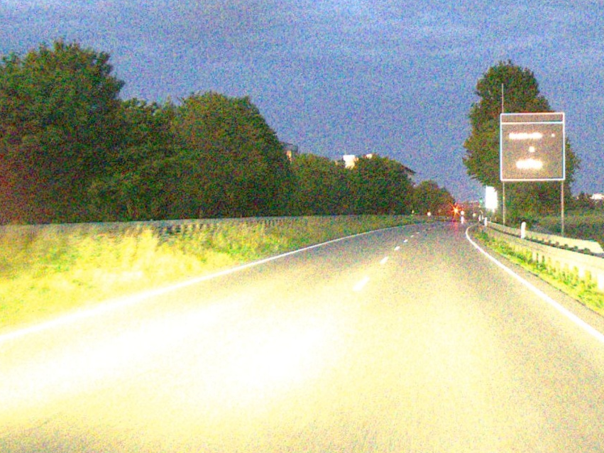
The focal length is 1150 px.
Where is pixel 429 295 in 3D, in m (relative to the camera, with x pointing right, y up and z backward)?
(2.26, -1.19, -20.46)

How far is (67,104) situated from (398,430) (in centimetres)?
5119

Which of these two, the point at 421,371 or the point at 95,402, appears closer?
the point at 95,402

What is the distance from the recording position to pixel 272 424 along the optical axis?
8346 millimetres

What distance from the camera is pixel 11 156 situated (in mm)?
54992

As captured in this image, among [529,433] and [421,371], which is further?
[421,371]

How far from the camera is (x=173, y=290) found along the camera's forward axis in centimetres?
2231

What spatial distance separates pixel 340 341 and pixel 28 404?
4.95m

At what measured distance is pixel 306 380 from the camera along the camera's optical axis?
34.7ft

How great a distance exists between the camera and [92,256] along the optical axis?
932 inches

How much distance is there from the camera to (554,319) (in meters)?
16.1

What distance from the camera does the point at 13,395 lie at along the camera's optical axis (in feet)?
32.2

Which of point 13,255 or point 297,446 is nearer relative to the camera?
point 297,446

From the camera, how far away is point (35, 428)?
8.35 meters

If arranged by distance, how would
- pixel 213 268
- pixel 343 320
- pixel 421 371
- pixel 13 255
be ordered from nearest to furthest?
pixel 421 371 < pixel 343 320 < pixel 13 255 < pixel 213 268

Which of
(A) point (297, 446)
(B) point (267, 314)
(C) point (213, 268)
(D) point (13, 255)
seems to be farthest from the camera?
(C) point (213, 268)

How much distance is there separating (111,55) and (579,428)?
210 feet

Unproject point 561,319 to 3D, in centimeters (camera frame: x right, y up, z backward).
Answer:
(371, -128, -1617)

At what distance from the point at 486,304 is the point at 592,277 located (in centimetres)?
523

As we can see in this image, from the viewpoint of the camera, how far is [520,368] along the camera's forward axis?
11.0 meters

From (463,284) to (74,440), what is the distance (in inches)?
668

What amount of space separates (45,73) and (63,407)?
50.8 m

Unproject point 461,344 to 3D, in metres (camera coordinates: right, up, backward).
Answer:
(1.84, -1.30, -13.22)
